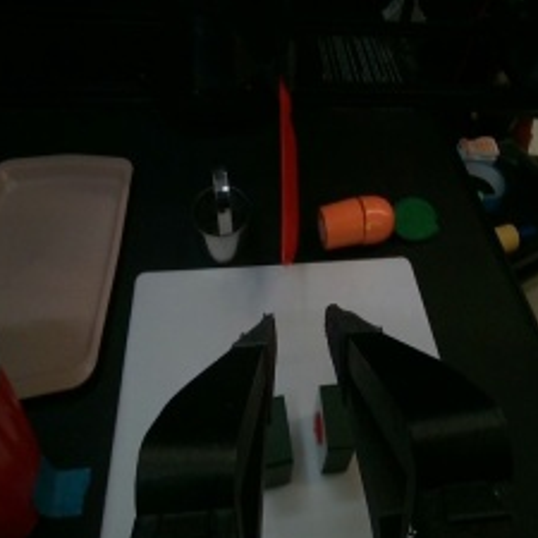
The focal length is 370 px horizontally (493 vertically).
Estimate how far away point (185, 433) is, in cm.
7.4
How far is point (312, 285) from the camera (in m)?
0.356
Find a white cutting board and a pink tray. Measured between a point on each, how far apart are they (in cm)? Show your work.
White cutting board: at (180, 321), depth: about 33.0 cm
Pink tray: at (56, 223), depth: about 37.9 cm
Difference across the image: about 16.2 cm
Depth difference = 37.9 - 33.0 = 4.9 cm
Total distance = sqrt(difference across the image^2 + depth difference^2) = sqrt(16.2^2 + 4.9^2) = 16.9 cm
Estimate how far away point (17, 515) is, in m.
0.225
